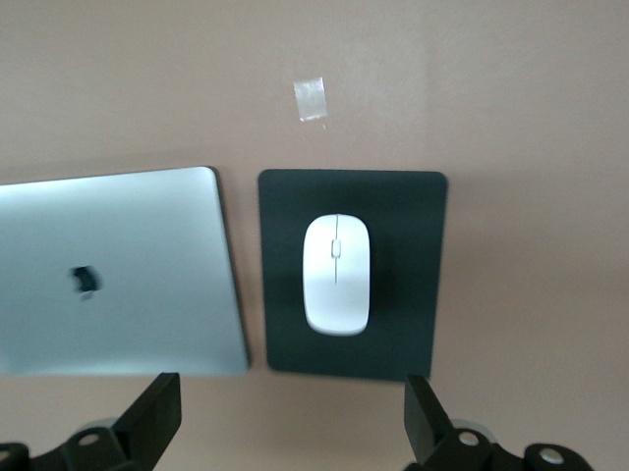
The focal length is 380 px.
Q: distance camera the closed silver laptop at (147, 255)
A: ~36.2 cm.
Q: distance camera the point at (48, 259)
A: ~38.1 cm.
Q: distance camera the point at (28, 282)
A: ~39.3 cm.
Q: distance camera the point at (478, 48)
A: ~28.1 cm.
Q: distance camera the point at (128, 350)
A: ~40.0 cm.
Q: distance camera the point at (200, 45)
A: ~30.9 cm.
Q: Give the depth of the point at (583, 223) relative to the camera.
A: ~30.6 cm.
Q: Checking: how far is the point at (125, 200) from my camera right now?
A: ~35.0 cm.
